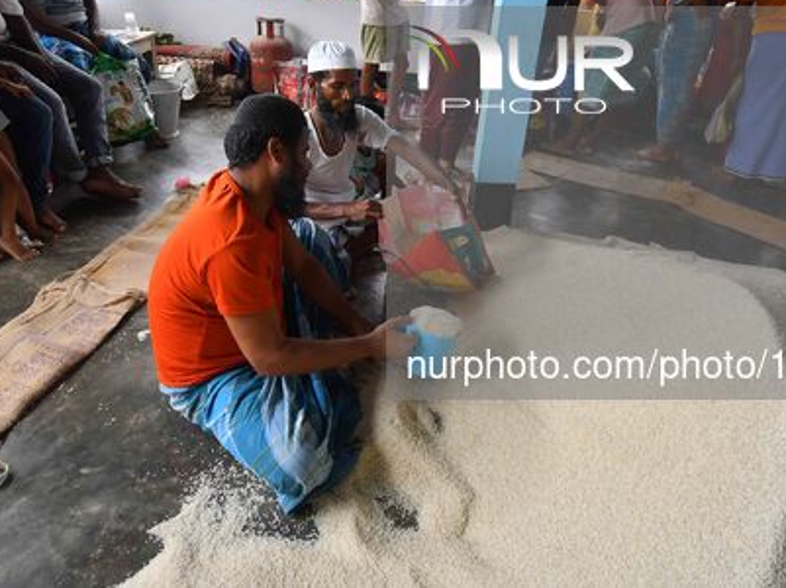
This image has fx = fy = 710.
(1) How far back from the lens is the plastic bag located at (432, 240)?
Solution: 1.97 m.
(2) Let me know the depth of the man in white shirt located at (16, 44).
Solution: 2.91 m.
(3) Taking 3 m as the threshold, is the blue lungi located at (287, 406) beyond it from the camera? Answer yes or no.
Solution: No.
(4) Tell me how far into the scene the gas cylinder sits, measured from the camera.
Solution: 4.52 m.
